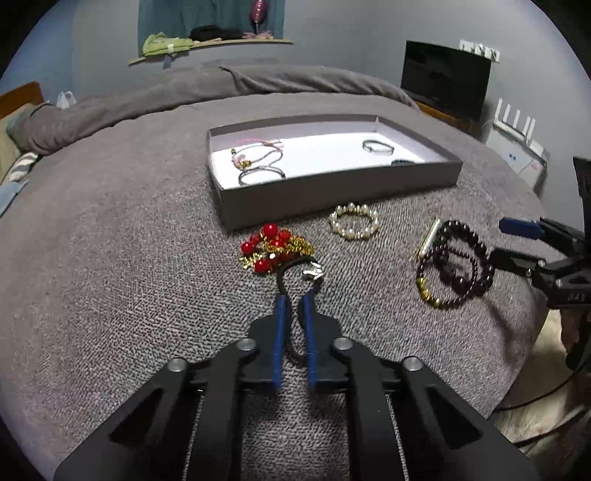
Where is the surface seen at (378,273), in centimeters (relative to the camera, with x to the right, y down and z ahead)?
(5.6, 1.9, 14.5)

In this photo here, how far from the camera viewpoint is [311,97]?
1.974 ft

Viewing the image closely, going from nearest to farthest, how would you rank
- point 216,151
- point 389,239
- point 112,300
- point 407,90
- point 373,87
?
point 112,300 → point 389,239 → point 216,151 → point 373,87 → point 407,90

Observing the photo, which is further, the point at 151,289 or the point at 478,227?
the point at 478,227

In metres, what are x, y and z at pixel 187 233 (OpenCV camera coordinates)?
(-0.087, -0.009, 0.169)

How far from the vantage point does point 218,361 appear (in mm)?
67

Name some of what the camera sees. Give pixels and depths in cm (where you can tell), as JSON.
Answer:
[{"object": "thin black cord bracelet", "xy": [296, 265]}, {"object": "grey tray", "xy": [332, 192], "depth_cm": 17.3}, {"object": "dark monitor", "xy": [443, 81], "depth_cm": 96.1}, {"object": "pearl bracelet", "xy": [355, 221]}]

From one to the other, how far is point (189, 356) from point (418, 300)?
15.1 centimetres

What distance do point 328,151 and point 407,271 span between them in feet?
0.65

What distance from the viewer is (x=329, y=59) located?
1.87 metres

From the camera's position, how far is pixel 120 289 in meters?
0.12

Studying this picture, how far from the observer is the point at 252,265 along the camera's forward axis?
0.14 metres

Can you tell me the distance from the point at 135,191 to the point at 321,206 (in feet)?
0.73

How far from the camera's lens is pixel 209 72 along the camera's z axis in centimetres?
59.9

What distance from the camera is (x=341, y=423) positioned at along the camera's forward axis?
9.3 cm

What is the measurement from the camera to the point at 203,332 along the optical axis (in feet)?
0.36

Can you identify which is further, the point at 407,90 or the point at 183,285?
the point at 407,90

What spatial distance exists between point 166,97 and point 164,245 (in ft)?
2.35
